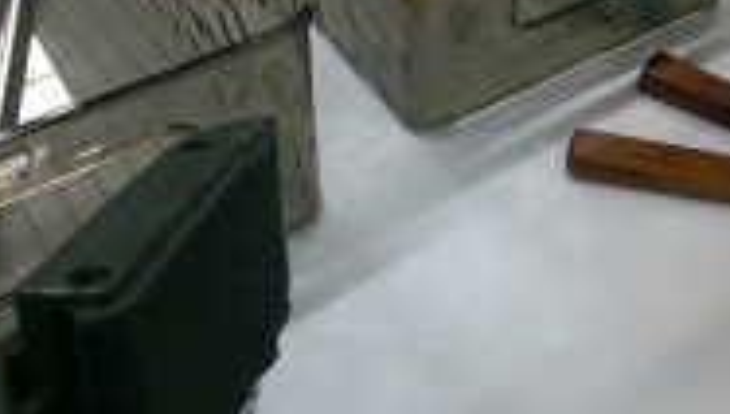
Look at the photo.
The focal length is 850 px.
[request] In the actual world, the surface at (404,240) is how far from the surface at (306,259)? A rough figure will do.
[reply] Around 3 cm.
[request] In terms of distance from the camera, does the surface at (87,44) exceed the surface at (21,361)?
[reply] Yes.
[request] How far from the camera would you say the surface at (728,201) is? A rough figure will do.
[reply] Somewhere near 25 cm.
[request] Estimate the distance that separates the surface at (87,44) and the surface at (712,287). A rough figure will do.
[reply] 22 cm
